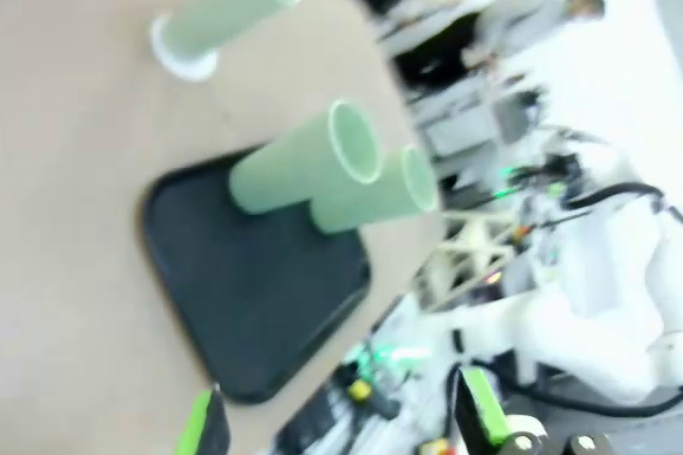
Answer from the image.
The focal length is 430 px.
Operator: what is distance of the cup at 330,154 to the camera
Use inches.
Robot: 15.5
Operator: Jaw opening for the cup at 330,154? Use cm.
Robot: 7.2
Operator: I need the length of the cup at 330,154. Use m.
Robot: 0.176
